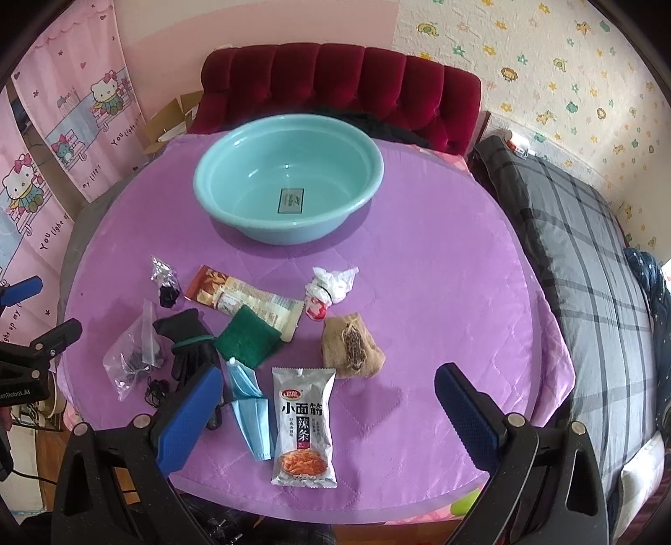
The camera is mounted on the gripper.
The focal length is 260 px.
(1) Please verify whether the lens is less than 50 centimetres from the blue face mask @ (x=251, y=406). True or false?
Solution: True.
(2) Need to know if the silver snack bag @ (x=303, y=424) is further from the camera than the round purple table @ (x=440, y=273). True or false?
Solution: False.
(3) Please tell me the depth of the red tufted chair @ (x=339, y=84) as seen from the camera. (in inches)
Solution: 31.4 inches.
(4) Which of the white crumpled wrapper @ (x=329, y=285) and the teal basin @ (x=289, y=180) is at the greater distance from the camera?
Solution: The teal basin.
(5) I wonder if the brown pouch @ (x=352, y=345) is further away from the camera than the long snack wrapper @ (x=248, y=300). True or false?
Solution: False.
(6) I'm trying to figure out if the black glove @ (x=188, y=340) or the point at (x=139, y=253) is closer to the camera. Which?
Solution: The black glove @ (x=188, y=340).
